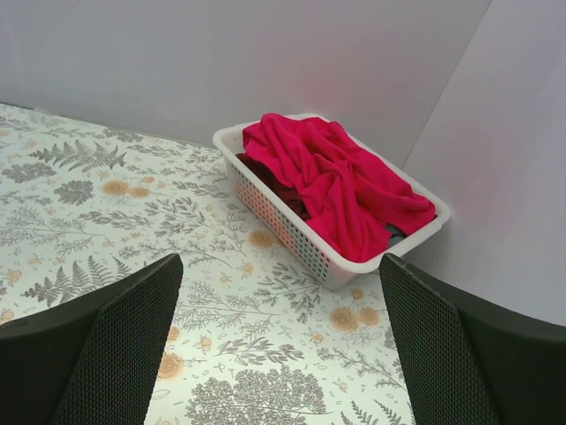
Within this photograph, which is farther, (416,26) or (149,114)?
(149,114)

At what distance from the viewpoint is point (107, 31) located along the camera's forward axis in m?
0.626

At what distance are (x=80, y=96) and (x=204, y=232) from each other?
1.411 feet

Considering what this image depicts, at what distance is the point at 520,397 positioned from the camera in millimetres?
62

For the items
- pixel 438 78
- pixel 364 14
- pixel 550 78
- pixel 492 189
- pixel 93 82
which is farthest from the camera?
pixel 93 82

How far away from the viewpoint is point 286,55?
0.636 metres

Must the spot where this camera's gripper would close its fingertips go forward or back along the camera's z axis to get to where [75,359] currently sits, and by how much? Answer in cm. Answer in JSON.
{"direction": "back", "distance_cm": 7.5}

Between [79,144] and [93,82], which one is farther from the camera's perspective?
[93,82]

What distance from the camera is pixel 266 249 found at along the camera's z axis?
1.820ft

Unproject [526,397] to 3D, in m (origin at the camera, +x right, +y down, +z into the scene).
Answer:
(0.043, 0.032, 0.061)

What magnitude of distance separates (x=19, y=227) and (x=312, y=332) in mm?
434

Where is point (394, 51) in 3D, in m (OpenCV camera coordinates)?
(0.201, -0.296, 0.620)

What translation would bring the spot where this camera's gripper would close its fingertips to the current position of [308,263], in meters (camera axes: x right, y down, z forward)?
(0.038, 0.050, 0.364)

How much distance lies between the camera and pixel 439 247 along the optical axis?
0.572 metres

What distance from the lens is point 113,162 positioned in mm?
631

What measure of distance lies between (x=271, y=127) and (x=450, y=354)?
1.656 feet

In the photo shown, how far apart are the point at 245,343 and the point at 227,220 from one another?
217 millimetres

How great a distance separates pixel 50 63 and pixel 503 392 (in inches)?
33.35

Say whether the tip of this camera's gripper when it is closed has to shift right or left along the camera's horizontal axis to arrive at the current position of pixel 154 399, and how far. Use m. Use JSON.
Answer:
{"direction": "left", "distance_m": 0.135}

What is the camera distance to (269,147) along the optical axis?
54.7 cm

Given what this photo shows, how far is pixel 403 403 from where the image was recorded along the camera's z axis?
16.40 inches

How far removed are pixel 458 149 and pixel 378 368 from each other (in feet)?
1.233

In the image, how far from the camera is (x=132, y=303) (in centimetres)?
10.1

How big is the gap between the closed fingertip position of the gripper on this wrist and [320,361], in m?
0.332

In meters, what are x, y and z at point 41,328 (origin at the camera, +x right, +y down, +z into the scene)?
(-0.050, 0.023, 0.070)

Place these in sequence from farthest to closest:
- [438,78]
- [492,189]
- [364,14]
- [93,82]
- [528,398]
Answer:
[93,82]
[438,78]
[364,14]
[492,189]
[528,398]

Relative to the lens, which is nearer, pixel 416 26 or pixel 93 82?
pixel 416 26
